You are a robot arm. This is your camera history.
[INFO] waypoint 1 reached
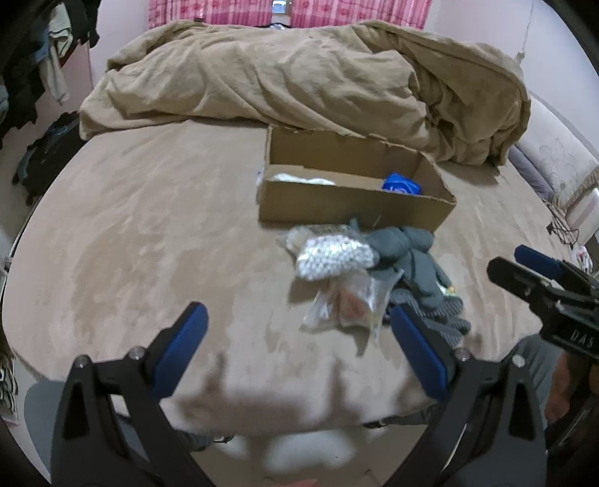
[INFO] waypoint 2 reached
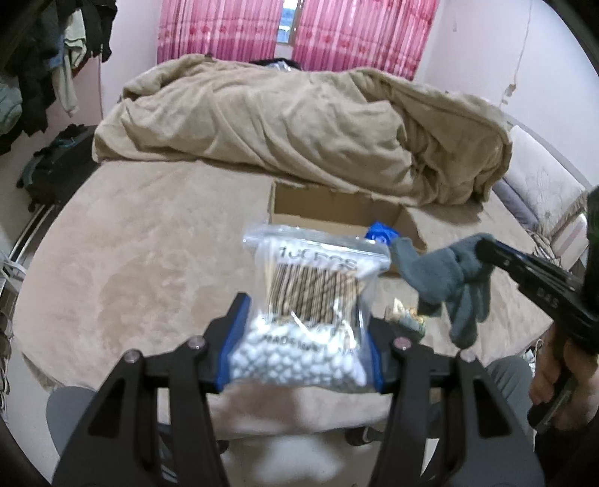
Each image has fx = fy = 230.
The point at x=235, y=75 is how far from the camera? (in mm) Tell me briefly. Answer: The camera depth at the point at x=235, y=75 is 514 millimetres.
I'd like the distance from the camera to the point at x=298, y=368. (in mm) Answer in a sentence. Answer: The camera's distance to the point at x=298, y=368 comes out to 73 millimetres.
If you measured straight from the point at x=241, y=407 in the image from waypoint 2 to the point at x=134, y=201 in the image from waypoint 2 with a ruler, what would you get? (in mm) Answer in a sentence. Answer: The 3D distance between the point at x=241, y=407 in the image from waypoint 2 and the point at x=134, y=201 in the image from waypoint 2 comes to 403 millimetres.
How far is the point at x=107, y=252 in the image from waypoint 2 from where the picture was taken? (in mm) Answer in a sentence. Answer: In camera coordinates, the point at x=107, y=252 in the image from waypoint 2 has a depth of 277 millimetres.
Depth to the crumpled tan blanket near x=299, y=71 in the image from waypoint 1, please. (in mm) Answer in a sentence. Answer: The camera depth at the crumpled tan blanket near x=299, y=71 in the image from waypoint 1 is 347 millimetres.
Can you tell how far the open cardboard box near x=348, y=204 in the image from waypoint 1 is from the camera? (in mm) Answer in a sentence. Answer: Relative to the camera, the open cardboard box near x=348, y=204 in the image from waypoint 1 sits at a depth of 247 millimetres.
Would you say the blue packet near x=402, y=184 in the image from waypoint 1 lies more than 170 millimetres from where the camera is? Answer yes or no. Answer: yes
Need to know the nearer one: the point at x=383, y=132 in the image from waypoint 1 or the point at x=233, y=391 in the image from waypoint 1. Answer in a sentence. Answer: The nearer to the camera, of the point at x=383, y=132 in the image from waypoint 1 and the point at x=233, y=391 in the image from waypoint 1, is the point at x=233, y=391 in the image from waypoint 1.
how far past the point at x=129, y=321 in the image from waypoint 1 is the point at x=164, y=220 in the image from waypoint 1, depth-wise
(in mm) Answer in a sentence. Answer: The difference in camera distance, the point at x=164, y=220 in the image from waypoint 1 minus the point at x=129, y=321 in the image from waypoint 1, is 72 millimetres.
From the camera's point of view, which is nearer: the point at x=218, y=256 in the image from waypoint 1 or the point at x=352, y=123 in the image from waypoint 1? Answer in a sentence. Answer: The point at x=218, y=256 in the image from waypoint 1 and the point at x=352, y=123 in the image from waypoint 1 differ in depth, and the closer of them is the point at x=218, y=256 in the image from waypoint 1.
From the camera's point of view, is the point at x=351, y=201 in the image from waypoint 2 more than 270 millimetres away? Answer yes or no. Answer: yes
